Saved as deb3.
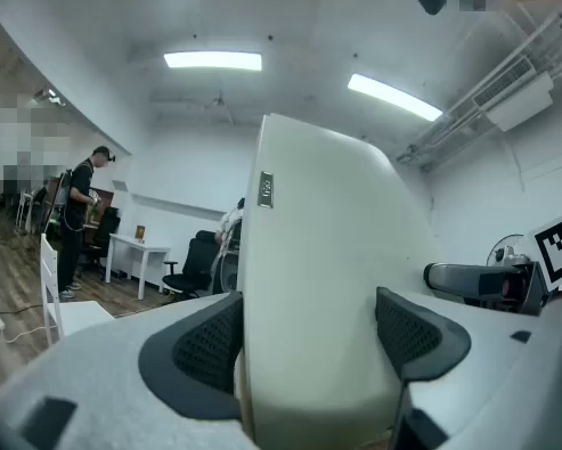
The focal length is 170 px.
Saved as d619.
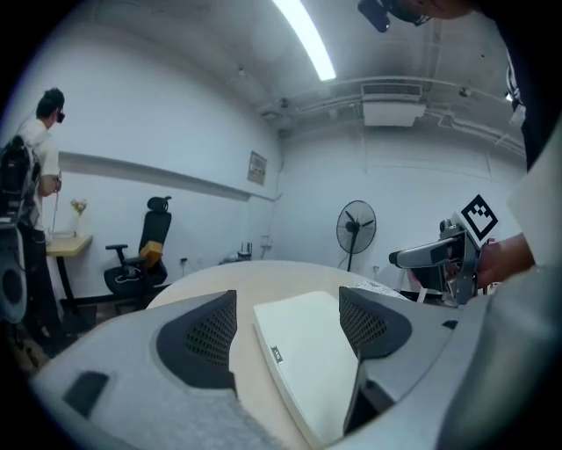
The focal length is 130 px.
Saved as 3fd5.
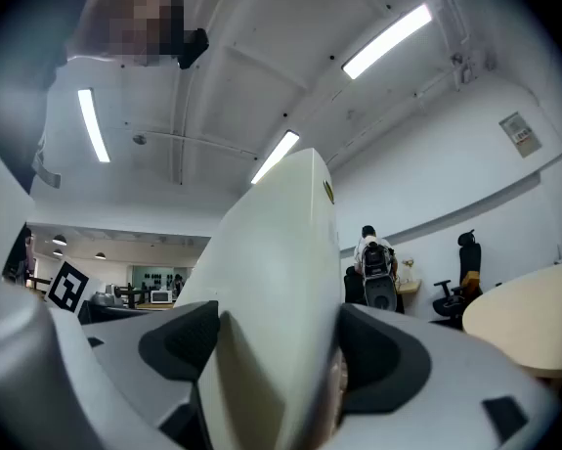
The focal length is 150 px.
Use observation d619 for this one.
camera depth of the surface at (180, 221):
1.4 metres.
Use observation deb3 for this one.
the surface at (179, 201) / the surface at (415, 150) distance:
3.9 metres.
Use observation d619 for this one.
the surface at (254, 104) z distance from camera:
1.9 metres.
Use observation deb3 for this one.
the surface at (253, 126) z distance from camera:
2.8 metres.
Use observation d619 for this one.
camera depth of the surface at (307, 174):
2.5 metres.
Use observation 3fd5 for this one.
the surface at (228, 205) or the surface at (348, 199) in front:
The surface at (348, 199).
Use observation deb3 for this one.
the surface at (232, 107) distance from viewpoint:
2.4 metres.
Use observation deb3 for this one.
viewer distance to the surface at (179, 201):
2.6 metres.
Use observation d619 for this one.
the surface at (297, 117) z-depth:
2.2 metres.
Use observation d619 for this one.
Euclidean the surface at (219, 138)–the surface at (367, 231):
2.6 metres.
